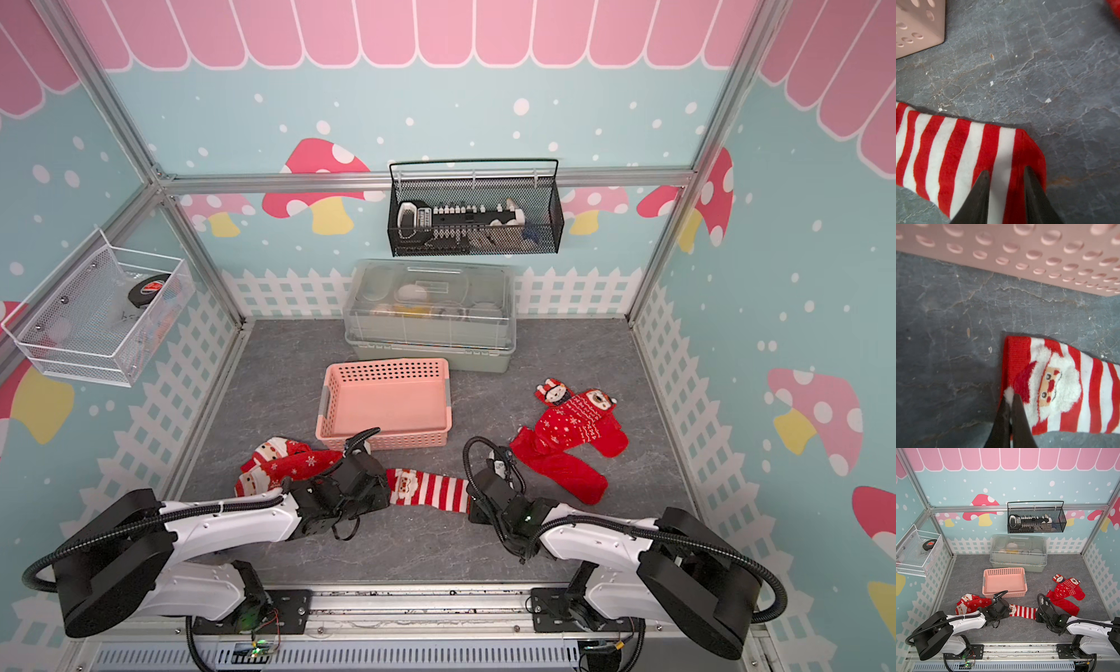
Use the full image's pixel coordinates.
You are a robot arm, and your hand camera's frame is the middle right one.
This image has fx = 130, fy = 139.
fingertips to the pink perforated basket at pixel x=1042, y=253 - 10 centimeters
